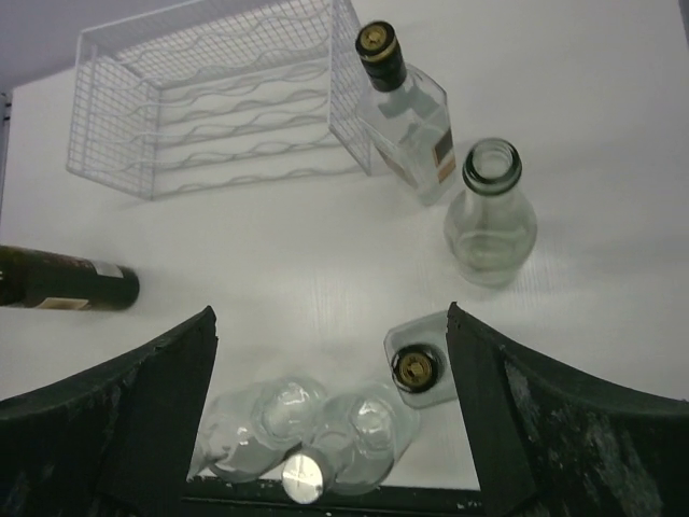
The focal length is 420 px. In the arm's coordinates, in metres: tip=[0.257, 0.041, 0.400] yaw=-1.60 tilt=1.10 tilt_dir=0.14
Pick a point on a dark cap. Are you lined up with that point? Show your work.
Dark cap: at (379, 51)
Going straight down, the gripper lands at: (442, 337)
Offset right in the image ≈ -0.003 m
Offset up in the image ≈ 0.186 m
Image right, in the arm's axes = (cos(yaw), sin(yaw)) = (cos(-1.60), sin(-1.60)) = (-0.029, -1.000)
Image up, in the arm's axes = (-sin(yaw), cos(yaw)) = (1.000, -0.029)
Move = offset right × image right + offset up × image up = -0.003 × (-0.029, -1.000) + 0.186 × (1.000, -0.029) = (0.186, -0.002) m
New position = tip + move = (0.257, 0.041) + (0.186, -0.002) = (0.443, 0.039) m
Length of the move = √(0.186² + (-0.002)²) = 0.186 m
Lined up (within 0.02 m)? 0.186 ≥ 0.02, so no
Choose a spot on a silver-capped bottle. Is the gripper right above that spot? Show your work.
Silver-capped bottle: at (364, 428)
Going straight down, the gripper lands at: (442, 337)
Offset right in the image ≈ -0.056 m
Offset up in the image ≈ -0.081 m
Image right, in the arm's axes = (cos(yaw), sin(yaw)) = (cos(-1.60), sin(-1.60)) = (-0.029, -1.000)
Image up, in the arm's axes = (-sin(yaw), cos(yaw)) = (1.000, -0.029)
Move = offset right × image right + offset up × image up = -0.056 × (-0.029, -1.000) + (-0.081) × (1.000, -0.029) = (-0.079, 0.058) m
New position = tip + move = (0.257, 0.041) + (-0.079, 0.058) = (0.178, 0.099) m
Length of the move = √((-0.079)² + 0.058²) = 0.098 m
Lined up (within 0.02 m)? 0.098 ≥ 0.02, so no
